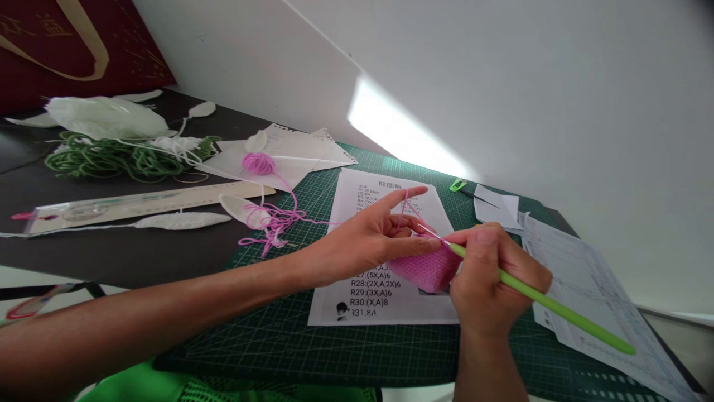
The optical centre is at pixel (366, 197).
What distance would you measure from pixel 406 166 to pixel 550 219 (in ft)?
1.29

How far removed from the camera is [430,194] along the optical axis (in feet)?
1.19

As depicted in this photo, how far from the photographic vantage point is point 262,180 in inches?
10.22

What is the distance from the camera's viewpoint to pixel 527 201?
0.47 metres

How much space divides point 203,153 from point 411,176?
36.0 cm

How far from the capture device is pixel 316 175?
0.31 meters

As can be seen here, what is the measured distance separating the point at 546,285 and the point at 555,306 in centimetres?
1.5

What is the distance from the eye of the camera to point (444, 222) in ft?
1.02

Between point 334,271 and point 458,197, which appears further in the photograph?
point 458,197

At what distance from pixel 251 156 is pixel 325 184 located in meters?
0.12

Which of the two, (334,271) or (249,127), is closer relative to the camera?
(334,271)

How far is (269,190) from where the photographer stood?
0.827ft

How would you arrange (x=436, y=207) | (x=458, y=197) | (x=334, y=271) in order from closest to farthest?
(x=334, y=271), (x=436, y=207), (x=458, y=197)

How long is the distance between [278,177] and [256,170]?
33 mm

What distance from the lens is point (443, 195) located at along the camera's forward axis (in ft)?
1.23

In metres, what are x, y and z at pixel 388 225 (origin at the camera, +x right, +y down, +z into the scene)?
(0.021, 0.035, 0.168)

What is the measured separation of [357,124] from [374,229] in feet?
1.18

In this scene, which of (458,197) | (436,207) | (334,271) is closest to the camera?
(334,271)

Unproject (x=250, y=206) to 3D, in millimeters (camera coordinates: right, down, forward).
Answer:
(-146, 14, 223)

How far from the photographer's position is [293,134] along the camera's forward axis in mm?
367

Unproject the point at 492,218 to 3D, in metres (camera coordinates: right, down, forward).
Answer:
(0.247, 0.055, 0.345)

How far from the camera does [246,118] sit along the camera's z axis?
370 millimetres
